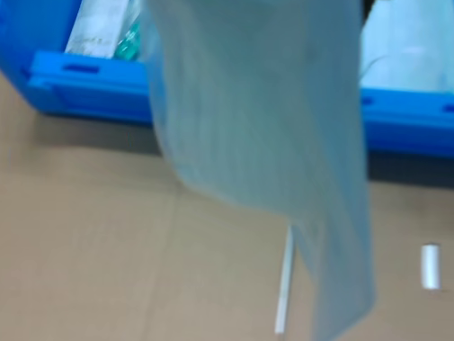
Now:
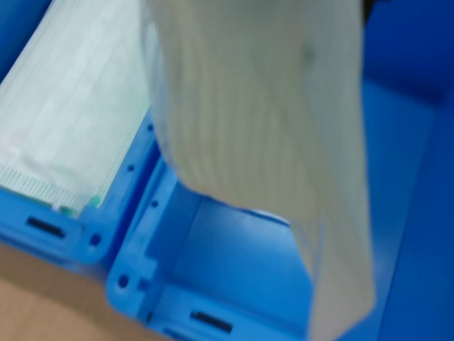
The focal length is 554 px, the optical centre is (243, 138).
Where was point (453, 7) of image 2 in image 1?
out of view
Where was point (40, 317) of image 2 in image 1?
out of view
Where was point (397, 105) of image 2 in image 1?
out of view
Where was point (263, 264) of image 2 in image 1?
out of view
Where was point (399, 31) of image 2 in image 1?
out of view
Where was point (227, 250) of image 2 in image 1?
out of view
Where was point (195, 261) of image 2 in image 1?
out of view
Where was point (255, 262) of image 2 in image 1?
out of view
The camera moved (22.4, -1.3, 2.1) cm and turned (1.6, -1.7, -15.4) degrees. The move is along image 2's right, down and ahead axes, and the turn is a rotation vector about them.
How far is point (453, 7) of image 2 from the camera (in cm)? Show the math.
In image 1: out of view, so can't triangulate
Depth by eye ~ 34.1 cm
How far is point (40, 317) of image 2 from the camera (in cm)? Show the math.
In image 1: out of view, so can't triangulate
Depth by eye ~ 29.2 cm
